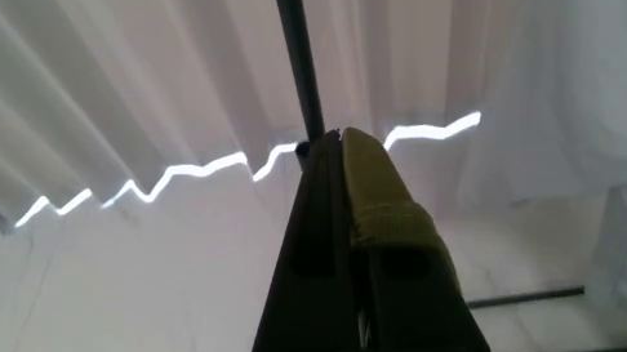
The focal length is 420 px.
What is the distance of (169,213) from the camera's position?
4.537ft

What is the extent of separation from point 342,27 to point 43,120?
35.83 inches

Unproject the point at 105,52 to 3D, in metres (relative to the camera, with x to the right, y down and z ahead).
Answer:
(-0.565, -0.336, 1.108)

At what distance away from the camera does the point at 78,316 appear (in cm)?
120.9

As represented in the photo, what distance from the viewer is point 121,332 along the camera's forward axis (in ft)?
3.81

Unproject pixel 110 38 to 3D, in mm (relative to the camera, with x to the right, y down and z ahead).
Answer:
(-536, -364, 1076)

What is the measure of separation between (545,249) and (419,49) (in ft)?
2.08

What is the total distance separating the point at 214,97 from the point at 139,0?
326mm

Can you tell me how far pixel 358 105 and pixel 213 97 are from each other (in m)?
0.44

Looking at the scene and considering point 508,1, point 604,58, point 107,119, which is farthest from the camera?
point 107,119

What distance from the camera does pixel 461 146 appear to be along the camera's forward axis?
1.35 meters

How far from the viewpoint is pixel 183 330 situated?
44.72 inches

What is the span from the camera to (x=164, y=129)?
1.35 metres

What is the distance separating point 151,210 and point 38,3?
0.70 m

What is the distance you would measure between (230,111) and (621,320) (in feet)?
3.69

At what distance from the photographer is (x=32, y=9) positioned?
0.98 meters

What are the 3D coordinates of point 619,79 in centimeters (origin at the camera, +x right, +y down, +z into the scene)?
(33.6, -10.6, 45.8)

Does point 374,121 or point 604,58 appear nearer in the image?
point 604,58

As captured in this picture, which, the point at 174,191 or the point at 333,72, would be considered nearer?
the point at 333,72

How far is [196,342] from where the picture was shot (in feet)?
3.65

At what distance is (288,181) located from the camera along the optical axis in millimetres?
1380

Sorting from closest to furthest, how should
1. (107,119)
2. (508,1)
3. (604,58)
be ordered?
(604,58) → (508,1) → (107,119)

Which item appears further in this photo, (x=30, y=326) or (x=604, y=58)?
(x=30, y=326)
